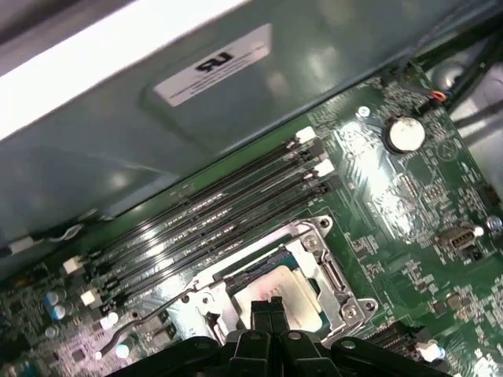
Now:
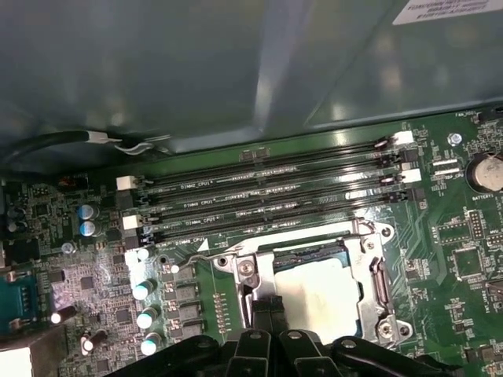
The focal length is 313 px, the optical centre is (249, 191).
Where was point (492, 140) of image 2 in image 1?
[400, 99]
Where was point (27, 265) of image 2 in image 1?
[22, 358]
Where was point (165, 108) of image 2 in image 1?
[59, 208]
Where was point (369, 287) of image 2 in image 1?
[323, 279]
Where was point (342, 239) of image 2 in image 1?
[283, 245]
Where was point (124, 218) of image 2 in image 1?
[82, 296]
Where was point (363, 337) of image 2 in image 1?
[331, 326]
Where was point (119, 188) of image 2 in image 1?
[68, 271]
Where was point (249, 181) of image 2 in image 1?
[184, 220]
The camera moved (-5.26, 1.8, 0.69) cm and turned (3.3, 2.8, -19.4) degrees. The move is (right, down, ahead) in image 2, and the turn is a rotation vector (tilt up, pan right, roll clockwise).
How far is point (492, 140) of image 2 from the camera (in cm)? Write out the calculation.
Same point in image 1: (400, 99)
Lens distortion: small
Corrected for the turn = (400, 99) rotated by (-3.3, -2.8, 19.4) degrees = (398, 171)
Disparity in x = 398 - 492 = -94 px
Pixels from centre = 398 - 249 = 149 px
Depth = (focal length * move right - pixels from centre * move ahead) / disparity = (313 * (-5.26) - 149 * 0.69) / (-94) = (-1646.38 - 102.81) / (-94) = -1749.19 / (-94) = 18.6 cm
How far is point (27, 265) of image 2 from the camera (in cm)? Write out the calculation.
Same point in image 1: (22, 358)
Lens distortion: small
Corrected for the turn = (22, 358) rotated by (-3.3, -2.8, 19.4) degrees = (-58, 294)
Disparity in x = -58 - 27 = -85 px
Pixels from centre = -58 - 249 = -307 px
Depth = (focal length * move right - pixels from centre * move ahead) / disparity = (313 * (-5.26) - (-307) * 0.69) / (-85) = (-1646.38 - (-211.83)) / (-85) = -1434.55 / (-85) = 16.9 cm
